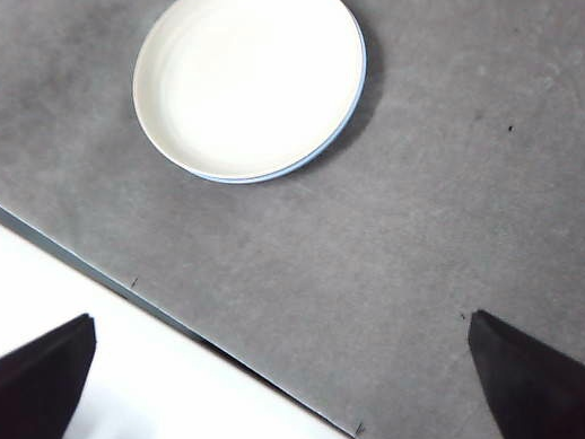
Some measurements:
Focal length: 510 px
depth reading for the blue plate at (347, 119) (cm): 40.0
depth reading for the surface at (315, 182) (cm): 42.0
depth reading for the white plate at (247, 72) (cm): 45.8
